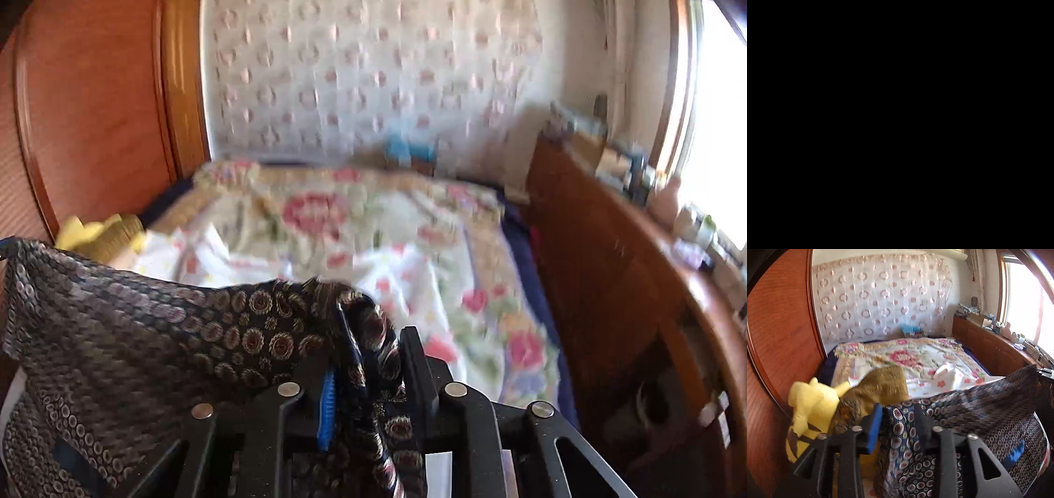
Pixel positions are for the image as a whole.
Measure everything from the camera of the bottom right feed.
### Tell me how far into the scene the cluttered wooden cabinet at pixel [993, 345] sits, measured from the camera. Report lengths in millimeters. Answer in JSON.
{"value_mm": 1155}

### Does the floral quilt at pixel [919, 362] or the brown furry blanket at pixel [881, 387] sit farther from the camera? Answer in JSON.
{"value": "floral quilt"}

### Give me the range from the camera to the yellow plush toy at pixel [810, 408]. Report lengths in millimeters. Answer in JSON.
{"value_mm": 302}

